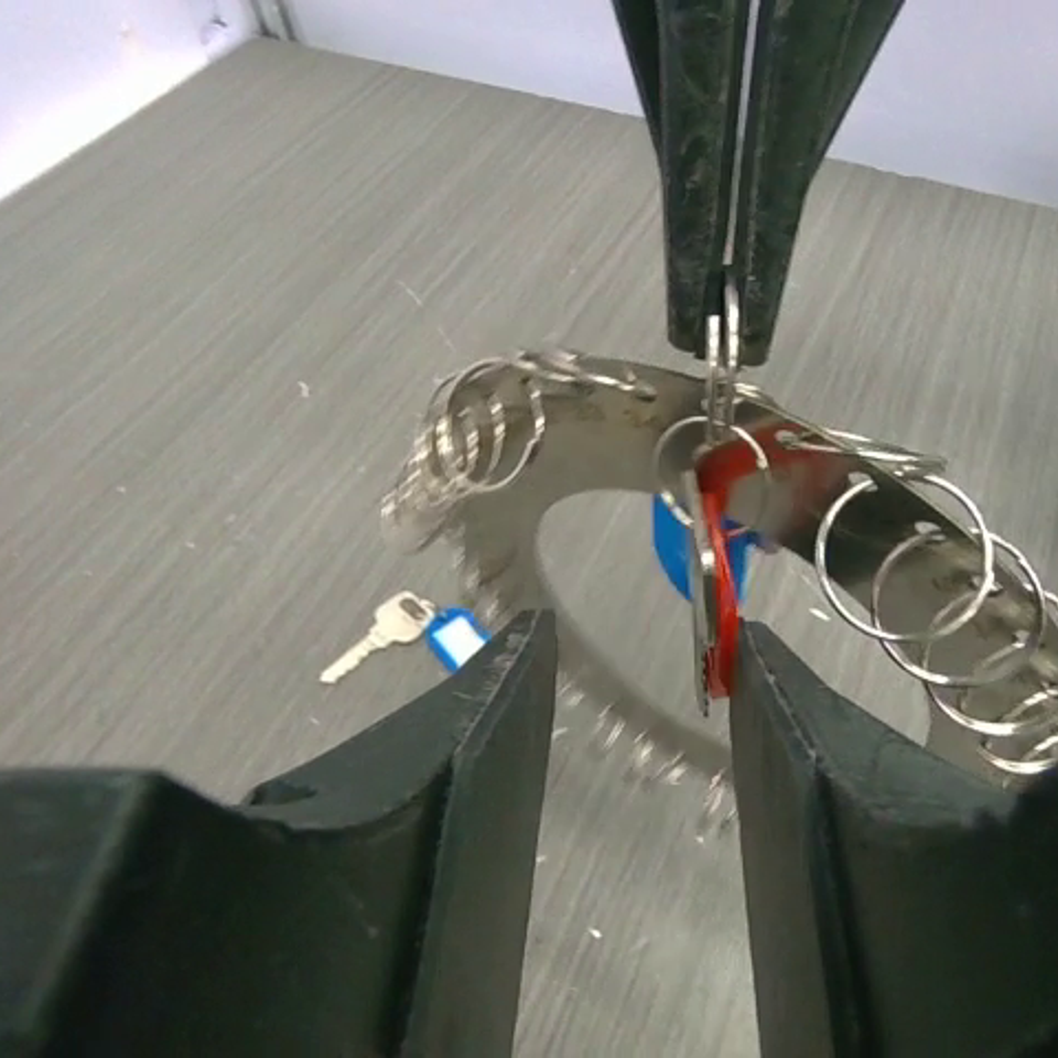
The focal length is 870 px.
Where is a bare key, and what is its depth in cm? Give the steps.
Location: (402, 618)
Opposite edges: (344, 675), (422, 597)
Apparent size = √((422 - 344)² + (675 - 597)²) = 110 px
Real size ≈ 4.6 cm
Distance = focal length × real size / apparent size = 870 × 4.6 / 110 = 36.4 cm
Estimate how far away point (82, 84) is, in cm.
63.9
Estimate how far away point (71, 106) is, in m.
0.635
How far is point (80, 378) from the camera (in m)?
0.477
